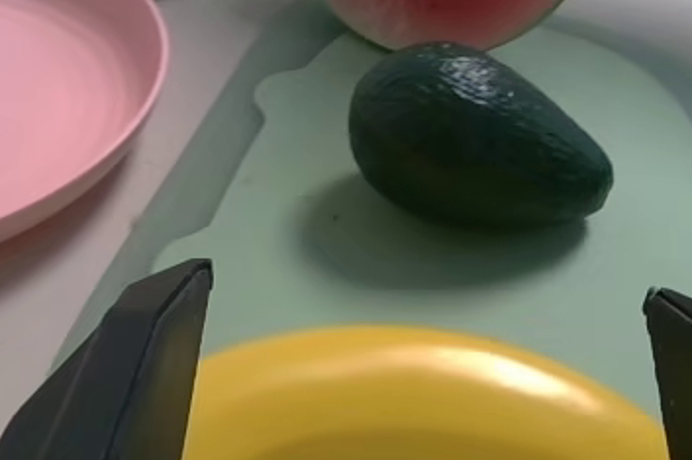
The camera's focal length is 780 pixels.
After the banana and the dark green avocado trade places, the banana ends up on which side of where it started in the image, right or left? Right.
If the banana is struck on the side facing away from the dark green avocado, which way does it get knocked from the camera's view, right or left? Right.
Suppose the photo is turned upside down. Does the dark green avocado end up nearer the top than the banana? No.
